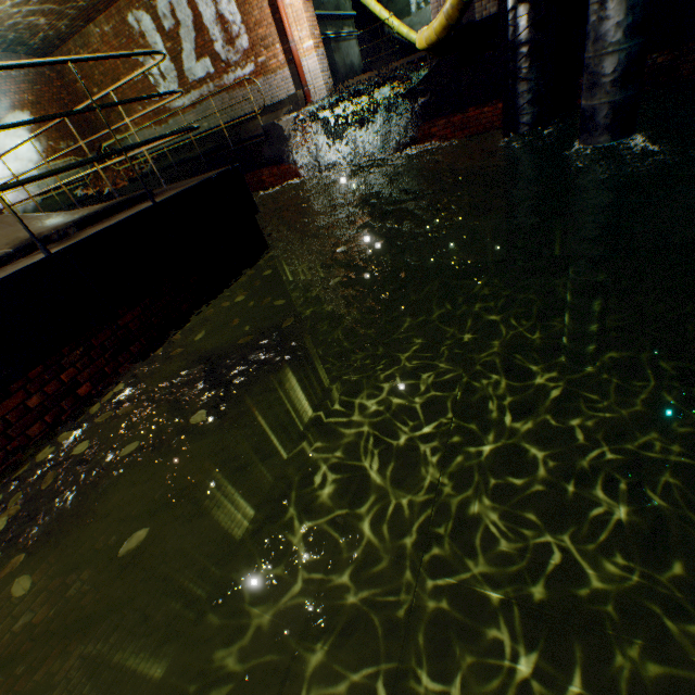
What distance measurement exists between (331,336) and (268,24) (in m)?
8.75

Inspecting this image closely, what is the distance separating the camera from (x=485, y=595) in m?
4.49

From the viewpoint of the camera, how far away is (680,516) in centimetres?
468

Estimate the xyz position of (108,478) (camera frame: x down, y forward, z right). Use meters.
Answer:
(1.32, 3.50, -2.41)

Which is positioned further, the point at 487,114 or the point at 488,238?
the point at 488,238

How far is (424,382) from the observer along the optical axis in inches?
297

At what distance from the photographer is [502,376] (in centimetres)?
739

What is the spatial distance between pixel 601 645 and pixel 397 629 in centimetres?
225

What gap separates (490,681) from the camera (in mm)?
3963

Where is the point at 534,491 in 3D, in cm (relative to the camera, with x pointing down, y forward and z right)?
(226, 547, 295)

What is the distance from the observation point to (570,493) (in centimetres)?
530

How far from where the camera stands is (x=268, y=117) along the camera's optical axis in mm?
10883

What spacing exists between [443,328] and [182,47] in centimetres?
1178

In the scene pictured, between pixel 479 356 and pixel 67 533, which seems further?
pixel 479 356

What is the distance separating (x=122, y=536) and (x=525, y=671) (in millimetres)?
4670

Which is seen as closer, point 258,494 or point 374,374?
point 258,494

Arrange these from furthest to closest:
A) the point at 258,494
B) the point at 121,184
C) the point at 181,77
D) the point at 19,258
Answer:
the point at 121,184, the point at 181,77, the point at 258,494, the point at 19,258

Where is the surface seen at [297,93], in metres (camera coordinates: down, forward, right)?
(-7.21, 9.88, -1.43)

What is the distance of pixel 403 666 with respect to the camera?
4191 millimetres

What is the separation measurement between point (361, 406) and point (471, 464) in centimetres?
231

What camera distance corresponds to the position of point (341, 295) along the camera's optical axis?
11.1 metres

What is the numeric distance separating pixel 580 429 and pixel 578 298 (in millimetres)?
2282

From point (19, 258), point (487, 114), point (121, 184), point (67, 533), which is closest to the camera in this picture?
point (67, 533)
